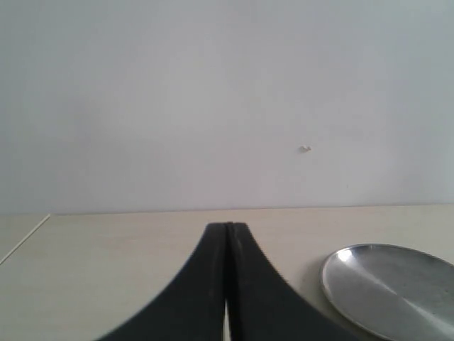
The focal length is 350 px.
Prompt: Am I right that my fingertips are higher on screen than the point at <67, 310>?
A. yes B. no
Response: A. yes

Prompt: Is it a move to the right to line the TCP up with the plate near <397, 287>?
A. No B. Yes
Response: B. Yes

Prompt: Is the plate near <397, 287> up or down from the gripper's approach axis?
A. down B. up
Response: A. down

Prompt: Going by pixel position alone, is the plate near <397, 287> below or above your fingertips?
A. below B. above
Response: A. below

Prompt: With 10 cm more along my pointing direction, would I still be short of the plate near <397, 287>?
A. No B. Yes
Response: B. Yes

